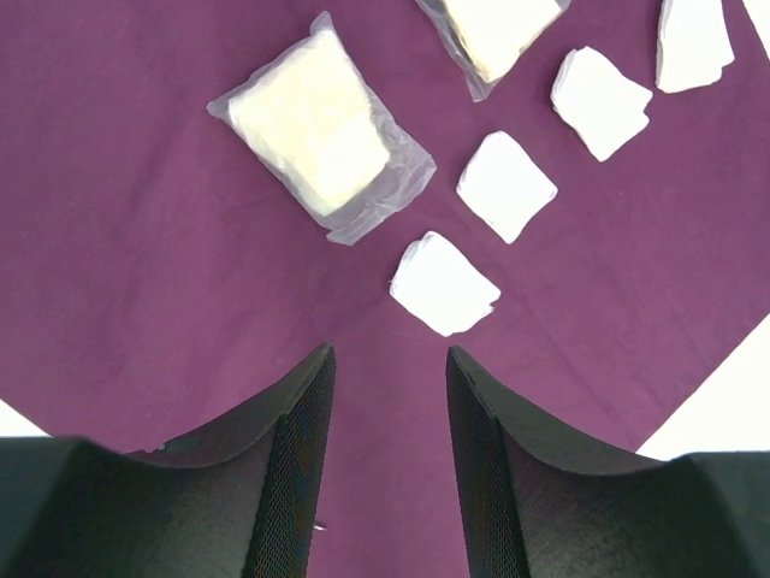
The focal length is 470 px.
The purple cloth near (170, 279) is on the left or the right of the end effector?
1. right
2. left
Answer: 2. left
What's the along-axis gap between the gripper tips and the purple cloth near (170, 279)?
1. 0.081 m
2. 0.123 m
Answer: 2. 0.123 m
